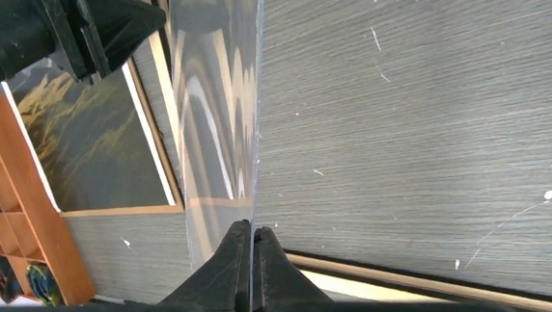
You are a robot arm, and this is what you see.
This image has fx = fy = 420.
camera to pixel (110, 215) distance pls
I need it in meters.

0.558 meters

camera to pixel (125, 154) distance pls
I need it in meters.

0.483 meters

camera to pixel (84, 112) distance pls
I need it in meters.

0.502 meters

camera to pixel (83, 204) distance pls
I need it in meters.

0.584 meters

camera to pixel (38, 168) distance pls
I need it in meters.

0.619 meters

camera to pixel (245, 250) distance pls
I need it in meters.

0.109 meters

